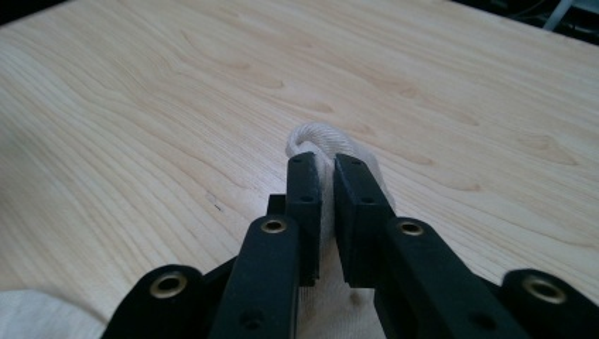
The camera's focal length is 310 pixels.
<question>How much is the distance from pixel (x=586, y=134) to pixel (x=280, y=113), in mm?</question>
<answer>Estimated: 230 mm.</answer>
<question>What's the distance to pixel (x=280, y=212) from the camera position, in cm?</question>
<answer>Around 8.7 cm.</answer>
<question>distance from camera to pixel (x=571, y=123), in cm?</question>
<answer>Somewhere near 23.4 cm.</answer>
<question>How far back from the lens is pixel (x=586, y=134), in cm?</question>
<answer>Close to 22.8 cm.</answer>
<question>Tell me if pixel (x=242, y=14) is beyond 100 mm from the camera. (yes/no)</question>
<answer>Yes</answer>
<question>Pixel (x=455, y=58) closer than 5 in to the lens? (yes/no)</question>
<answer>No</answer>
